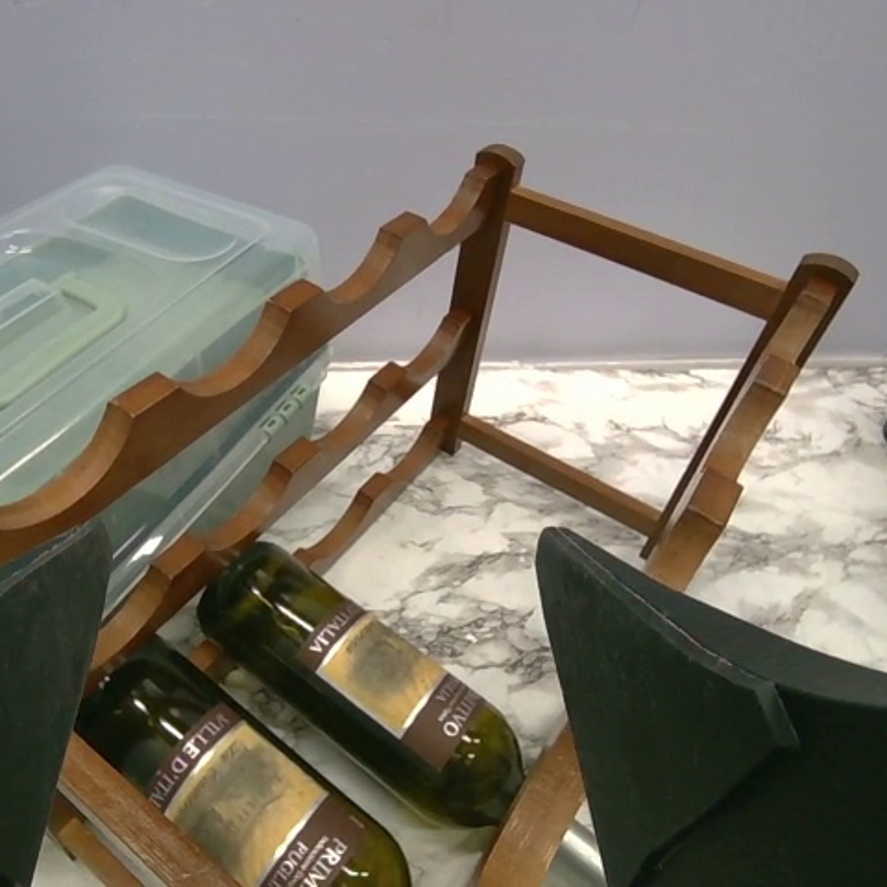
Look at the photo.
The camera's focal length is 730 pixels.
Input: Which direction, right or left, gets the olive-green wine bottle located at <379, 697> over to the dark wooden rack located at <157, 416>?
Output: left
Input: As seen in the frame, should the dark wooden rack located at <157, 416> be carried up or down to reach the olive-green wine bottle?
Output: down
